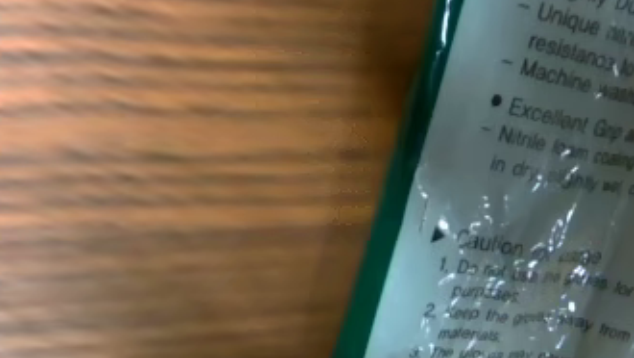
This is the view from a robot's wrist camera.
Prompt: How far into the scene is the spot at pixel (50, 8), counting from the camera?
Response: 0.078 m

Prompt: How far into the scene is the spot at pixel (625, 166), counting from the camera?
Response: 0.083 m

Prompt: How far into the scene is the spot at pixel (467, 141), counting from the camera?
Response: 0.082 m

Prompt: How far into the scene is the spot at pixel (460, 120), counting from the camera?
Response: 0.081 m

